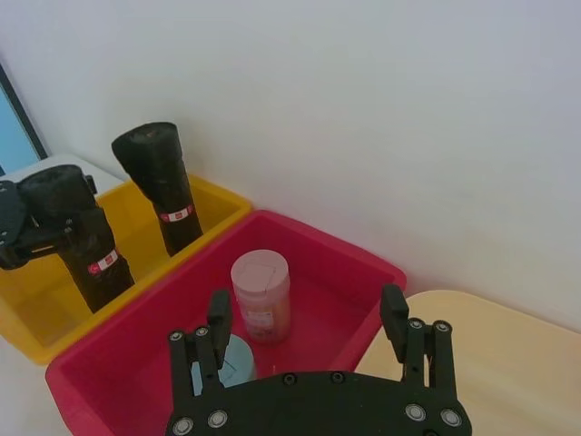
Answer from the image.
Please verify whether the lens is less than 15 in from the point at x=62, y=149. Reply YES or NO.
NO.
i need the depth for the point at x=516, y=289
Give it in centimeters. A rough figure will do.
Approximately 27 cm.
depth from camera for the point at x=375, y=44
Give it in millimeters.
Approximately 237 mm.
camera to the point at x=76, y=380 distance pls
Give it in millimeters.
Approximately 264 mm.
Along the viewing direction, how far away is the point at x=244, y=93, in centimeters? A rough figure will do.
Approximately 34 cm.
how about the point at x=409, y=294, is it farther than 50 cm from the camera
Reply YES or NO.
NO.
